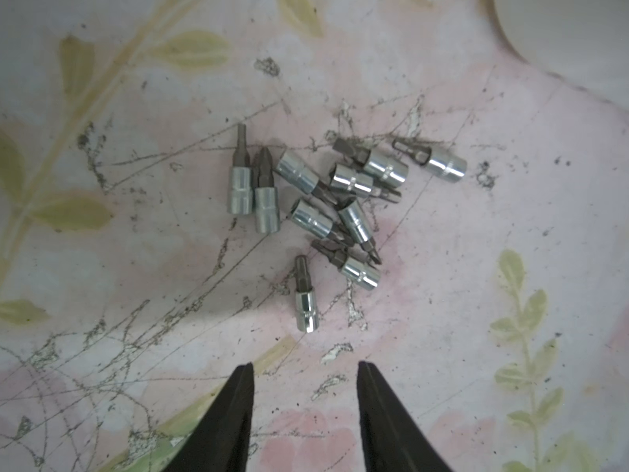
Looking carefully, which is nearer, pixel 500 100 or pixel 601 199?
pixel 500 100

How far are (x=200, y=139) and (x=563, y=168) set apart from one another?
17.4 centimetres

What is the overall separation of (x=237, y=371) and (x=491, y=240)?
133 mm

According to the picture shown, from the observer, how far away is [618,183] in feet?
0.470

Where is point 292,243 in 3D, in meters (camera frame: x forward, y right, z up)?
(0.123, -0.011, -0.003)

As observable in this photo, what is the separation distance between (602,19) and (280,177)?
0.114 metres

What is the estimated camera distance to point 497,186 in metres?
0.133

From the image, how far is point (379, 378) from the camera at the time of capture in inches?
3.40

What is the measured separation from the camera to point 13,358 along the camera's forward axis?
0.376 ft

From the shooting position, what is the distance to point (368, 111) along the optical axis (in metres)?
0.115

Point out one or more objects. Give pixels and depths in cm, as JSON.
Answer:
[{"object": "pale pink tulip-printed bench", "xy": [96, 265], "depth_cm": 11.1}]

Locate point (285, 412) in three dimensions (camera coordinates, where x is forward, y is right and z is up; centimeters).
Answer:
(14.3, -1.6, -8.8)

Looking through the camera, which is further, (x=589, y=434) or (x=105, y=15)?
(x=589, y=434)

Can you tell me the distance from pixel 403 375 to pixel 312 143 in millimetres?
126

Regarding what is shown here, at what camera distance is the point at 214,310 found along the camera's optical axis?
124 millimetres

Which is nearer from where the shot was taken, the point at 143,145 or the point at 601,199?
the point at 143,145

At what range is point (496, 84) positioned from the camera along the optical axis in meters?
0.121

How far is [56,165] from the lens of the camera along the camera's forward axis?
0.100 m
